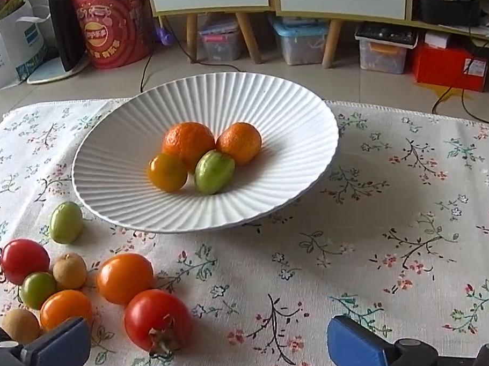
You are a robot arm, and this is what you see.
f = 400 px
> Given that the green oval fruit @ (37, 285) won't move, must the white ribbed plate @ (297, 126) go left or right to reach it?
left
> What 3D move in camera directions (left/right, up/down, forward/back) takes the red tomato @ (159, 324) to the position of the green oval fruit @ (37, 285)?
left by 3.6 inches, up by 0.5 inches, forward by 1.8 inches
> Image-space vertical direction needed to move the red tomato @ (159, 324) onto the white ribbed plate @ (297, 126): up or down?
up
